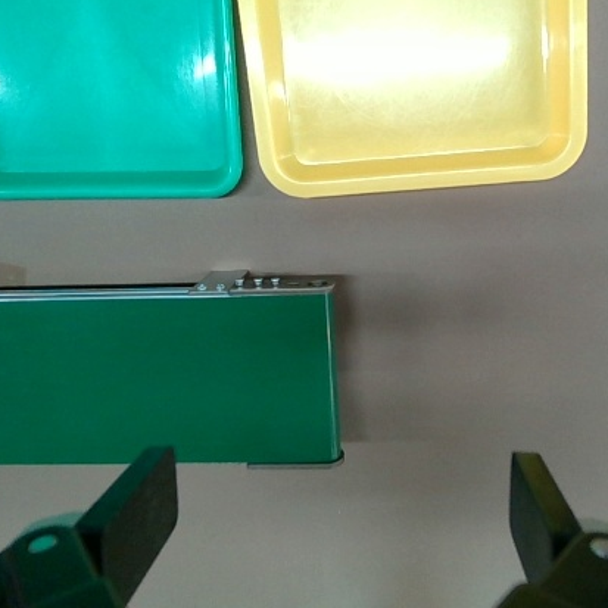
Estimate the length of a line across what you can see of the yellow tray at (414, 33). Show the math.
Physical size: about 26.4 cm
Edges: (245, 49), (585, 45)
Apparent size = sqrt((585 - 245)^2 + (49 - 45)^2) = 340 px
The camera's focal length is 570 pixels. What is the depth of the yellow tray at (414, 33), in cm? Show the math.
Distance from the camera = focal length * physical size / apparent size = 570 * 26.4 / 340 = 44.3 cm
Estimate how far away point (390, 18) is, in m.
0.459
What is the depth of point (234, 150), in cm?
46.7
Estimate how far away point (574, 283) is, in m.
0.510
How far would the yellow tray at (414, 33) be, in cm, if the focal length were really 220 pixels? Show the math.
Distance from the camera = focal length * physical size / apparent size = 220 * 26.4 / 340 = 17.1 cm
